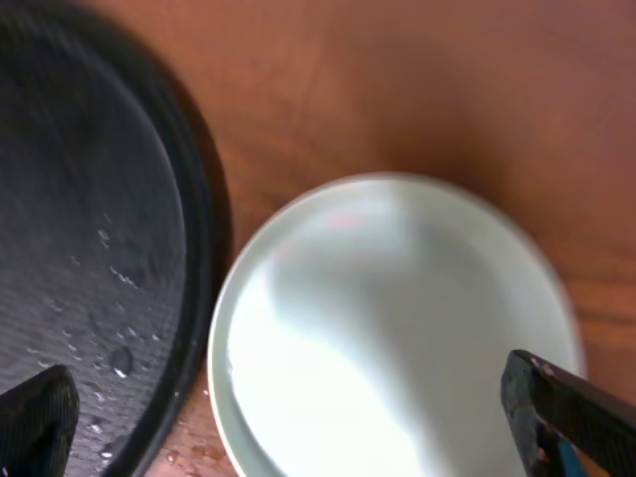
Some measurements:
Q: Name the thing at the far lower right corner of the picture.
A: A black gripper finger
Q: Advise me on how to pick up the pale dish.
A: Grip it gently by the rim and keep it level, since its surface looks smooth and could slip.
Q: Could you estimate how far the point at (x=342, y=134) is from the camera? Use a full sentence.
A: The camera's distance to the point at (x=342, y=134) comes out to 269 millimetres.
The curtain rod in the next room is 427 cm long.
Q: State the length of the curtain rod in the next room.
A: 427 cm
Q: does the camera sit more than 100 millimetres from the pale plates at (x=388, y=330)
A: Yes.
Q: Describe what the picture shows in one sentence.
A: A pale, shiny round dish sits on a reddish-brown wooden surface beside a dark round item with water droplets on it, with black gripper fingers at the lower corners.
